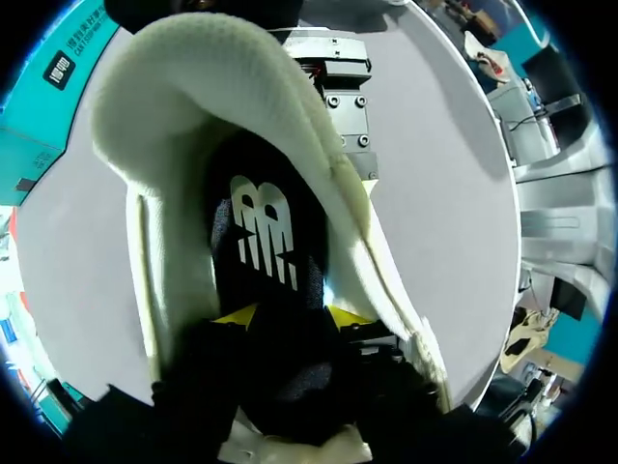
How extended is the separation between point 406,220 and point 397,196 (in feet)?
0.068

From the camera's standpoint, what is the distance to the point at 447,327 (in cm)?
15.7

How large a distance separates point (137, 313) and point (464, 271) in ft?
1.041

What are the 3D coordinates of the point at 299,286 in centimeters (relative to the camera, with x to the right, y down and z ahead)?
(0.0, 3.0, 10.5)

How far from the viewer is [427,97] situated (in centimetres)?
15.5

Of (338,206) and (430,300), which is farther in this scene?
(430,300)

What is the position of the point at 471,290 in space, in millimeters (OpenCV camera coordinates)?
(191, 68, 161)

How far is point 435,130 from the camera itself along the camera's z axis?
0.155 meters

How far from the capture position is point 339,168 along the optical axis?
0.207ft

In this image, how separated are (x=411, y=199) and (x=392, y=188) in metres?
0.021

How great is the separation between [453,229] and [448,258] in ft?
0.092

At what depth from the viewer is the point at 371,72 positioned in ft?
0.485

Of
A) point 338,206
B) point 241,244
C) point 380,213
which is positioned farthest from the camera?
point 380,213

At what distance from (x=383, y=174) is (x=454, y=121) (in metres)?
0.138

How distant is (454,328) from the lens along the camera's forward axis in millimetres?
159

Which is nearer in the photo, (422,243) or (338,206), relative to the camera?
(338,206)

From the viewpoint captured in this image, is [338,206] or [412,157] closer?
[338,206]

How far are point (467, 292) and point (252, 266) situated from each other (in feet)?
0.725

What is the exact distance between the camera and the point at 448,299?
156 mm

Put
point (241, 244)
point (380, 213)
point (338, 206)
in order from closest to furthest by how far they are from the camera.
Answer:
point (338, 206) → point (241, 244) → point (380, 213)

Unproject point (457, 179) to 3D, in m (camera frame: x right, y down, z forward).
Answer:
(0.158, -0.051, 0.157)

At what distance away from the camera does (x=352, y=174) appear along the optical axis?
6.4 centimetres

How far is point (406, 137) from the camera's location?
15.0 centimetres
